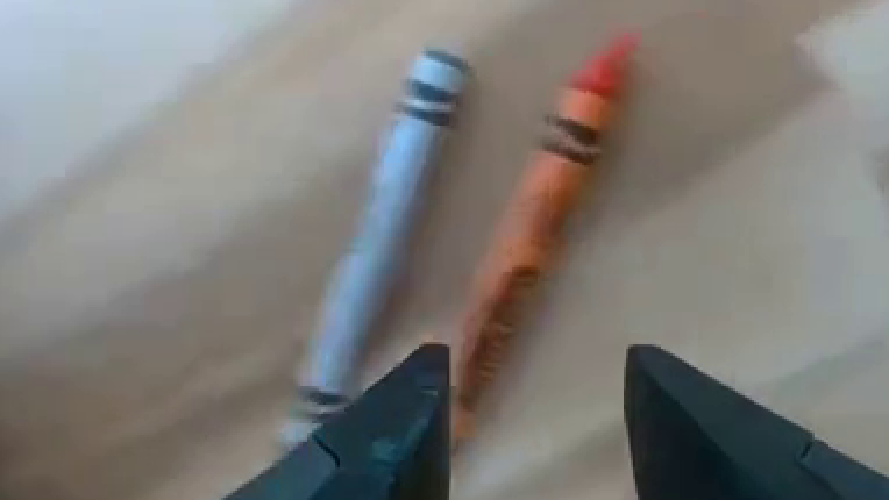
> To find the grey crayon at (378, 226) in the image after spotting the orange crayon at (531, 226), should I look left or right?
left
> From the camera's view, which side of the grey crayon at (378, 226) should I push, left or right, to slide it toward the orange crayon at (531, 226)?
left
